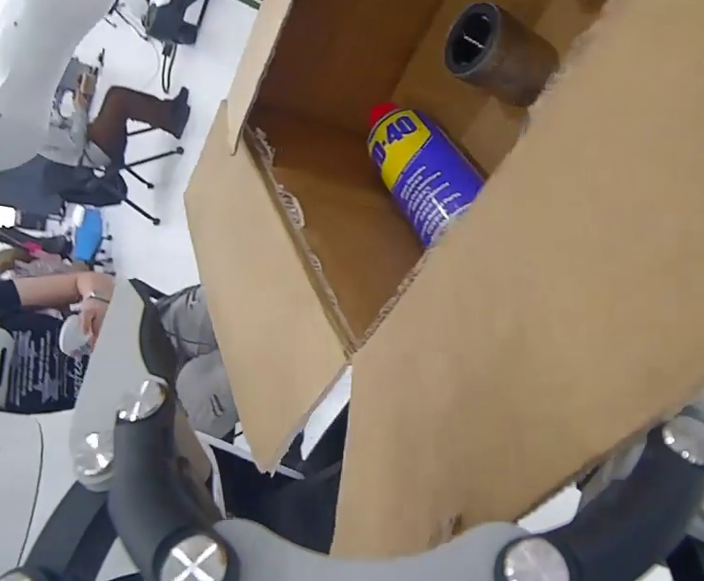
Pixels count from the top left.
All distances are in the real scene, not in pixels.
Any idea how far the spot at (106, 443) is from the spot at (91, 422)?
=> approx. 0.7cm
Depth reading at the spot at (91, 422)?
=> approx. 9.1cm
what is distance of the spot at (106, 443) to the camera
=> approx. 8.6cm
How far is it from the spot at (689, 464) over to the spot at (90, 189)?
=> approx. 347.0cm
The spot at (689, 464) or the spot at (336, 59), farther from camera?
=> the spot at (336, 59)
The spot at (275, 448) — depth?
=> approx. 28.7cm
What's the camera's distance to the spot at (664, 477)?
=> approx. 6.4cm
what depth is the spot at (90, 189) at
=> approx. 298.5cm
